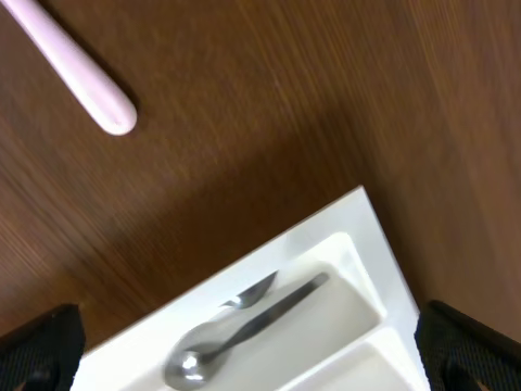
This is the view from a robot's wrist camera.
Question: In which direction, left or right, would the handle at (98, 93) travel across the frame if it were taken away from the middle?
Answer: Left

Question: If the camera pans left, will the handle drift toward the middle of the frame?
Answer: Yes

